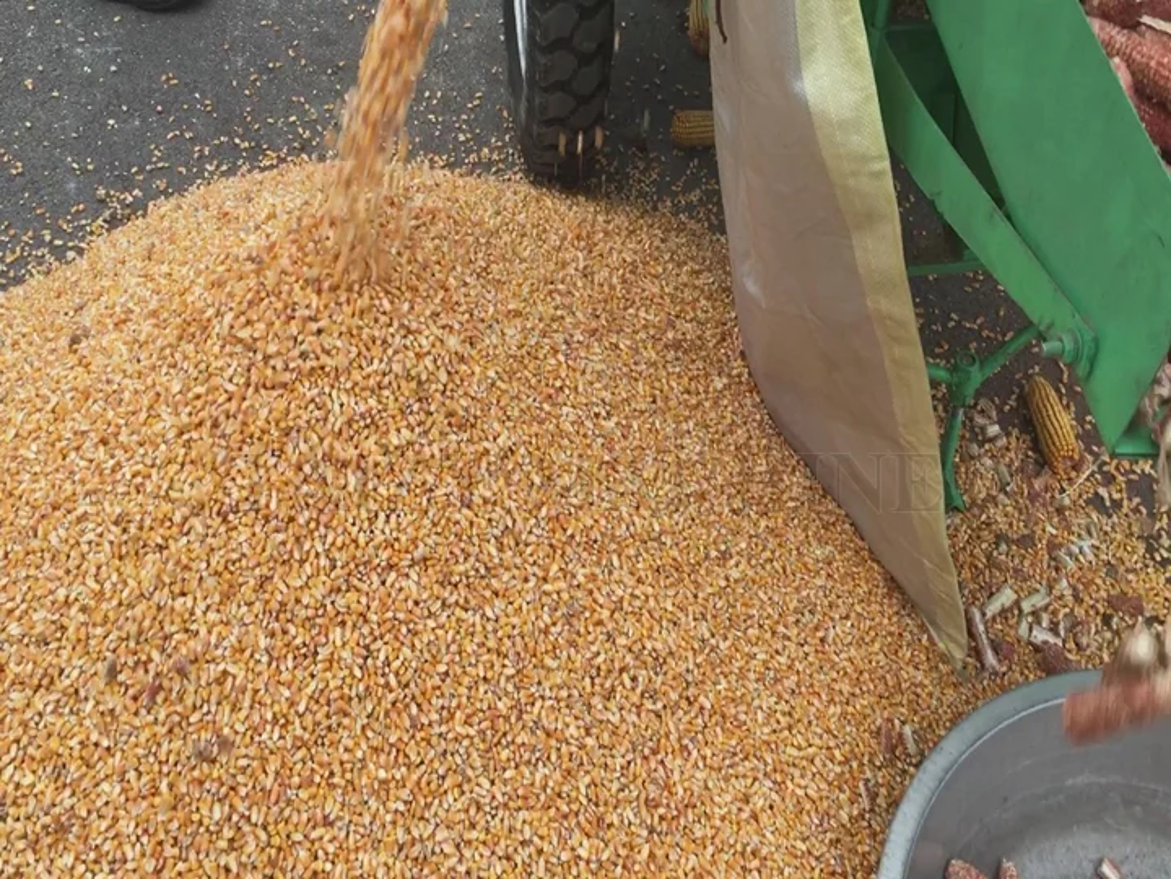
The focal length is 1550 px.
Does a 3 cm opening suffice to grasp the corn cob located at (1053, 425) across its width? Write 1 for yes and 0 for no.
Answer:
0
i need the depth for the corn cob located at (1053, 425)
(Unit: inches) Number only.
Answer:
90.6
